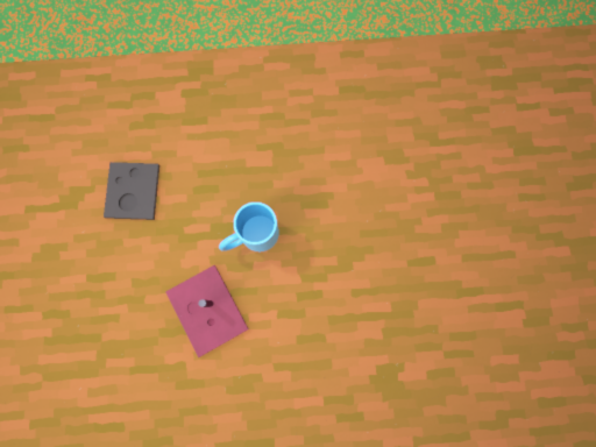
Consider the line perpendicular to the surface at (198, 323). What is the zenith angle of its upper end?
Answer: About 0°.
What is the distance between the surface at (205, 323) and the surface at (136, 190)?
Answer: About 0.260 m.
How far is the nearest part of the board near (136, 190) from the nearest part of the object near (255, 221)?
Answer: About 0.139 m.
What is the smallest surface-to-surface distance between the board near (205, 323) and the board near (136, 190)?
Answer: About 0.122 m.
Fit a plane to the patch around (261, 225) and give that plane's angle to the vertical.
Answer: About 90°.
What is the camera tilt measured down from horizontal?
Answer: About 79°.
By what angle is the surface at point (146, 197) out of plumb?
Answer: About 90°.
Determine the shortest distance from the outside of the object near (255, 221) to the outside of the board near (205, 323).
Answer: About 0.038 m.
